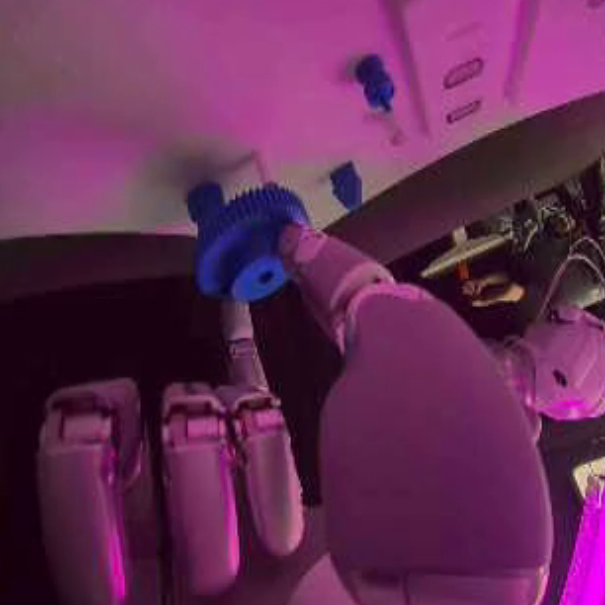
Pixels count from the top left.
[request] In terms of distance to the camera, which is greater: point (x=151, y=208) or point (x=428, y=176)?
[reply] point (x=428, y=176)
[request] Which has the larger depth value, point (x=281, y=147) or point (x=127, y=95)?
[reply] point (x=281, y=147)
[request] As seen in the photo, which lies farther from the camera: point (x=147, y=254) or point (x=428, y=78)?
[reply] point (x=147, y=254)
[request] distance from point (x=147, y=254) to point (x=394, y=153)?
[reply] 0.193 m
